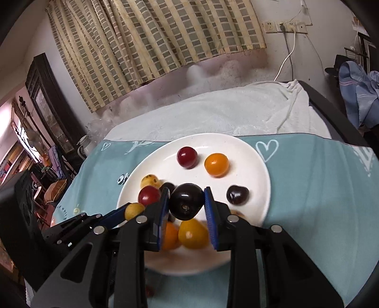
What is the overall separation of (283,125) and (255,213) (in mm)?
195

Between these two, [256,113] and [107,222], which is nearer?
[107,222]

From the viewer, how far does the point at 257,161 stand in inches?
7.79

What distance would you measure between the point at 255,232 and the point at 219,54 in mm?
913

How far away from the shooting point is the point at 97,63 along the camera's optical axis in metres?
0.82

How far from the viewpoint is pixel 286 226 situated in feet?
0.42

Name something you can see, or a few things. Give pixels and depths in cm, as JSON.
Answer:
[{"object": "dark cherry", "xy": [186, 201], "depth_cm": 11.1}, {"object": "teal printed cloth", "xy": [308, 189], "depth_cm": 13.8}]

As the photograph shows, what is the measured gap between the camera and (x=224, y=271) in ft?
0.42

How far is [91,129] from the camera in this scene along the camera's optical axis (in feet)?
3.40

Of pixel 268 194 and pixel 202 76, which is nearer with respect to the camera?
pixel 268 194

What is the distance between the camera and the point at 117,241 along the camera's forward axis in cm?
6.0

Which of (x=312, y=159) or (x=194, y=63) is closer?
(x=312, y=159)

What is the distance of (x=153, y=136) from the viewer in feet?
1.46

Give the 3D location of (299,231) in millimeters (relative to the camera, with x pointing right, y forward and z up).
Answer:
(128, 112, -87)

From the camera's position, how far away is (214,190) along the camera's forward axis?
224mm

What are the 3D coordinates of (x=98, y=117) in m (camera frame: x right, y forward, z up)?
(-0.887, 1.221, 0.369)

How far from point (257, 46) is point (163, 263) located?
0.93m

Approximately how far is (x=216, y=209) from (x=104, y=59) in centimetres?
113.3
